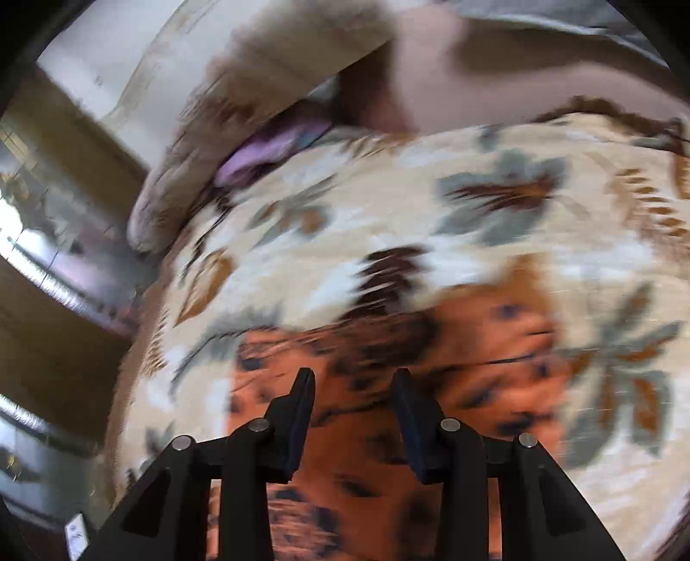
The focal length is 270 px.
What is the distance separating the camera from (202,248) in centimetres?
44.0

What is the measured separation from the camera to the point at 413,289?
0.679ft

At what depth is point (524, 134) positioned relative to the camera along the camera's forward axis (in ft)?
0.713

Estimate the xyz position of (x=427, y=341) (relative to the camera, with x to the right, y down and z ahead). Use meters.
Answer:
(0.051, 0.025, 0.166)

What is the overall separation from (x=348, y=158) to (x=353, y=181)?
5.4cm

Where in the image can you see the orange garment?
(495, 367)

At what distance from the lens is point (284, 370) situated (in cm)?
20.1

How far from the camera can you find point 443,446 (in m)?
0.068

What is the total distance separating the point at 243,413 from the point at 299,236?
210mm

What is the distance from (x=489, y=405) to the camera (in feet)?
0.428

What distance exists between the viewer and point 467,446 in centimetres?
6.2

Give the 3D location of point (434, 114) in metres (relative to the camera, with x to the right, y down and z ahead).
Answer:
(0.117, -0.262, 0.283)

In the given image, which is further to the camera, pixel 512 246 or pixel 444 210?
pixel 444 210

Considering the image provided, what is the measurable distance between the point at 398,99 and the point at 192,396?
0.481 m

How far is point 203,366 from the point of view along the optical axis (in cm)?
28.8

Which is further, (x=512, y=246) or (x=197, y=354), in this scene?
(x=197, y=354)

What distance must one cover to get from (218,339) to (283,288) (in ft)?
0.353

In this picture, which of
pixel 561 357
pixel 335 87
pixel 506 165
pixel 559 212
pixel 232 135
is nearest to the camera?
pixel 561 357
